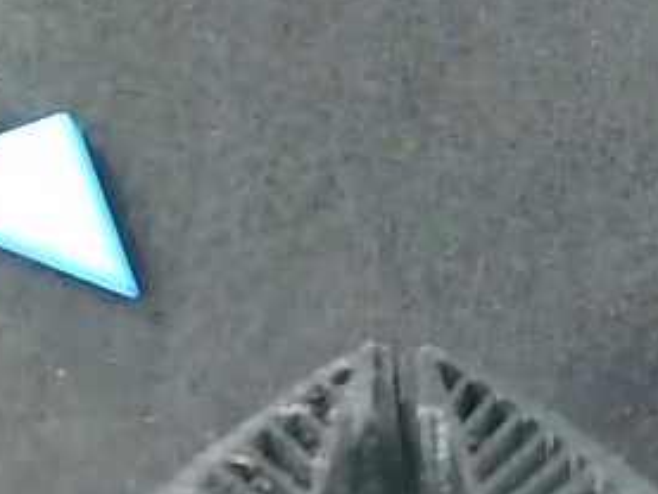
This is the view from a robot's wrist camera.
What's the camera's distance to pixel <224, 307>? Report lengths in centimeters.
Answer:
Approximately 18.8 centimeters.
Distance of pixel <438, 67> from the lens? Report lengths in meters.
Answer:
0.200 meters from the camera.
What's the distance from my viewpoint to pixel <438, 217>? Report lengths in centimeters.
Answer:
19.0 centimeters or so.
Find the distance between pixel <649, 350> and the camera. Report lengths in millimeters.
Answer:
It's about 180 millimeters away.
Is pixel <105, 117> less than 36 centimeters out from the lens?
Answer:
yep
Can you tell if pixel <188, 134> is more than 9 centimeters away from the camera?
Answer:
yep
